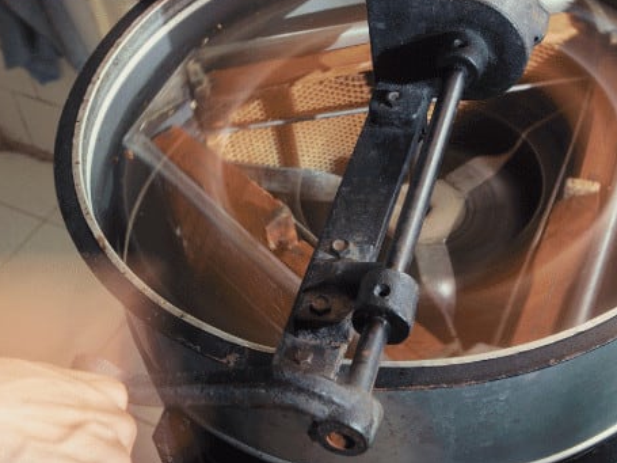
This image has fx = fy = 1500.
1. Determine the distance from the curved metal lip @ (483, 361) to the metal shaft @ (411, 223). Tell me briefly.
Approximately 116 millimetres.
